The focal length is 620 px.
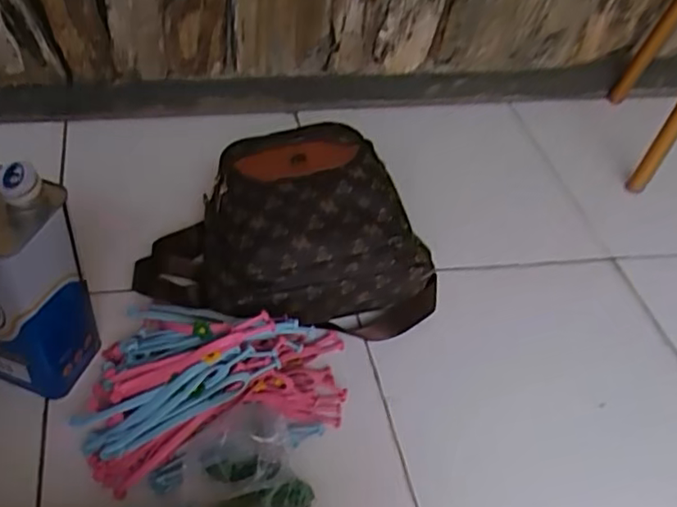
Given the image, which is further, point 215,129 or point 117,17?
point 215,129

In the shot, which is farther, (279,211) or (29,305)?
(279,211)

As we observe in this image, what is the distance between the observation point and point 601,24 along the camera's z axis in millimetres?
1170

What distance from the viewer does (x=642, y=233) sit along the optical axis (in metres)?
1.278

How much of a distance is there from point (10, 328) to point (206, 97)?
1.926 feet

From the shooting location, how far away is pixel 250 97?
1069 millimetres

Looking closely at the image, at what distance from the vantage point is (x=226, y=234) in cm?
75.0

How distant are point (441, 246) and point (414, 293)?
0.517 meters

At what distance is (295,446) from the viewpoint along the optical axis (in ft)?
2.146

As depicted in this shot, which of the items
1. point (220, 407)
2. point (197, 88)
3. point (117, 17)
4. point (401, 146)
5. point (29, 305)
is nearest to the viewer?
point (29, 305)

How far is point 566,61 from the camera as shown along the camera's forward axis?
1.198 m

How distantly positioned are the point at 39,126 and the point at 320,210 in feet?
1.798

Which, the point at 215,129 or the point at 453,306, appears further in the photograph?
the point at 215,129

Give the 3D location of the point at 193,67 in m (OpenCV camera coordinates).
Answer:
(-0.240, -0.297, 1.031)

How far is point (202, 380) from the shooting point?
2.096ft

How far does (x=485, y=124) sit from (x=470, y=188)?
0.122 meters

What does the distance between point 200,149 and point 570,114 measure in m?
0.659

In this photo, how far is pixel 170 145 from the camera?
3.518 feet

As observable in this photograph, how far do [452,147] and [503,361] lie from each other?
20.96 inches

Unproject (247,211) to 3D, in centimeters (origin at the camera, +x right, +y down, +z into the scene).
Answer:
(-11.4, -4.9, 76.4)

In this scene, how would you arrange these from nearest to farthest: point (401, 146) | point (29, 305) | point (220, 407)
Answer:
point (29, 305), point (220, 407), point (401, 146)

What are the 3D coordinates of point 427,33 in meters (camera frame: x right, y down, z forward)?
(0.129, -0.341, 1.089)

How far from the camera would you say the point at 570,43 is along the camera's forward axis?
46.24 inches
